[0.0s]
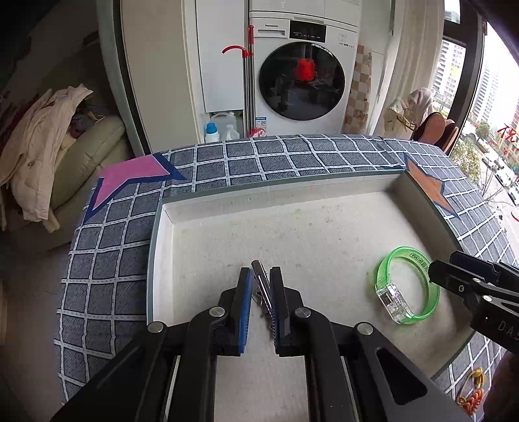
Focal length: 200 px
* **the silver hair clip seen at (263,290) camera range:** 144 mm
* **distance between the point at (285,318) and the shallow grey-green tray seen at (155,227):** 132 mm
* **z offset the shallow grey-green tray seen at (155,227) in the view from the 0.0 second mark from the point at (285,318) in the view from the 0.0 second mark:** 81 mm
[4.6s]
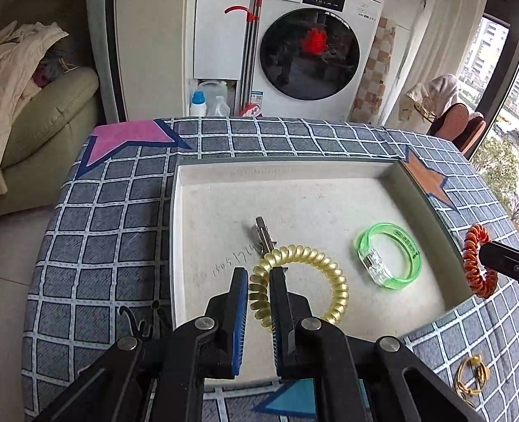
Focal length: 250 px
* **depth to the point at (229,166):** 268 mm
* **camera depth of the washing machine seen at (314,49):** 993 mm
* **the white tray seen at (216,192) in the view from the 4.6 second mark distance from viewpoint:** 274 mm
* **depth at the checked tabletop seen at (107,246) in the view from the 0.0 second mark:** 179 mm
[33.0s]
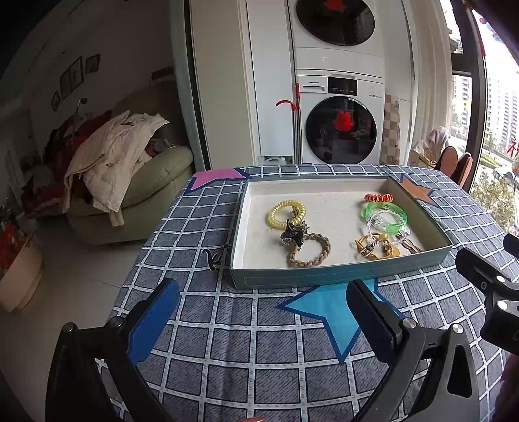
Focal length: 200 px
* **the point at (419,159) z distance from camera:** 822 mm
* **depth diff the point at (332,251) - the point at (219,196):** -153 mm
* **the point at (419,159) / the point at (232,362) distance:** 1232 mm
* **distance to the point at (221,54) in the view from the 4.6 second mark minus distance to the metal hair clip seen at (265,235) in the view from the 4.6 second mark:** 794 mm
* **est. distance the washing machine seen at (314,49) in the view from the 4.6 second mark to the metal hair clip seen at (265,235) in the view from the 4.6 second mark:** 1120 mm
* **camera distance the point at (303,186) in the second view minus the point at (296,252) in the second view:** 159 mm
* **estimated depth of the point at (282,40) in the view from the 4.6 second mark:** 952 mm
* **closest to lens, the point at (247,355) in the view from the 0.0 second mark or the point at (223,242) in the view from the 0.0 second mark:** The point at (247,355) in the view from the 0.0 second mark
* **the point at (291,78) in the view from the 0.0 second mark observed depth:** 864 mm
